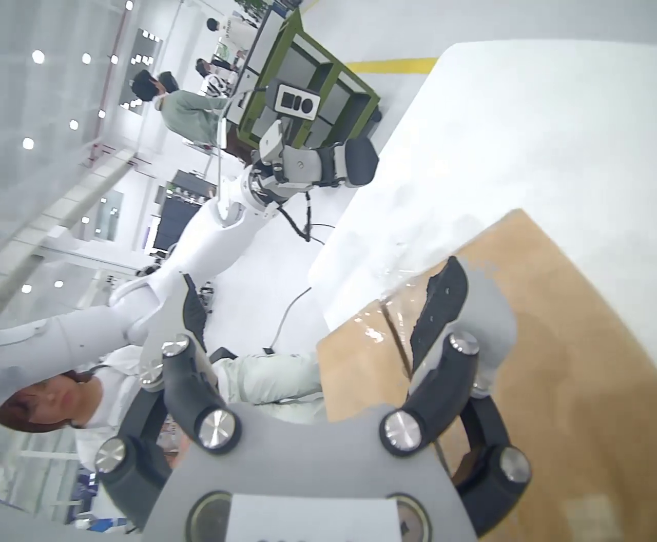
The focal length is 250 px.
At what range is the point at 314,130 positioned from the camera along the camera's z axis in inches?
65.79

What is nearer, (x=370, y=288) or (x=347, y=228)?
(x=370, y=288)

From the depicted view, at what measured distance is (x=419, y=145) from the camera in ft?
1.504

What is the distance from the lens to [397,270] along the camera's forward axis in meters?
0.429

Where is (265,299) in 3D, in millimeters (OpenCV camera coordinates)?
(-489, 360, 2263)

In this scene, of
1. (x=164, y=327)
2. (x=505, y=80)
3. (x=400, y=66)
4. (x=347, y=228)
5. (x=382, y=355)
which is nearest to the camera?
(x=164, y=327)

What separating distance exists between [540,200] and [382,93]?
1778 millimetres

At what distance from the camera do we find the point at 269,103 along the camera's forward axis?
11.97 inches

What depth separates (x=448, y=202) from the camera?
0.378 meters

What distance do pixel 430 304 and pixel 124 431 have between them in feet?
0.353

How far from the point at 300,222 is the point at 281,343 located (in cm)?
100.4

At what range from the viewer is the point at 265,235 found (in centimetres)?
275.0

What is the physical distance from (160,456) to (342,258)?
52.0 centimetres

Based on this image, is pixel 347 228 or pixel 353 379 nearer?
pixel 353 379

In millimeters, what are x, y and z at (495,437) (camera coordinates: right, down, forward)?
(50, 50, 63)

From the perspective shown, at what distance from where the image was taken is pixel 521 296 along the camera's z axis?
137 mm

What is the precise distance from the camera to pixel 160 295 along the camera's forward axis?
418 mm

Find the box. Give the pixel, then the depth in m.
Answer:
[555,360], 0.115 m
